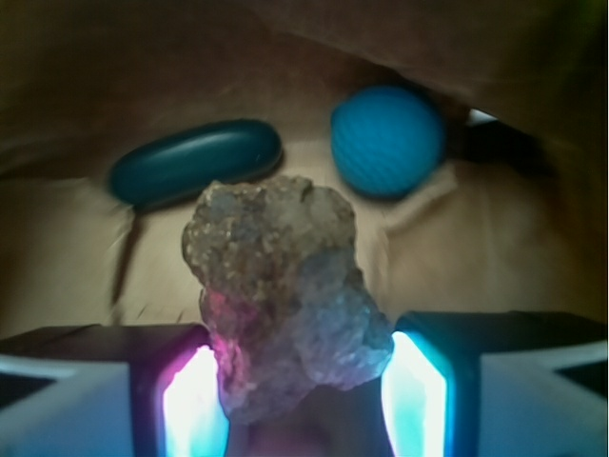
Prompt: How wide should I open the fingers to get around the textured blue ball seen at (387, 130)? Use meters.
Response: About 0.039 m

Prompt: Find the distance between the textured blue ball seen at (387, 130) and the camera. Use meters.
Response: About 0.103 m

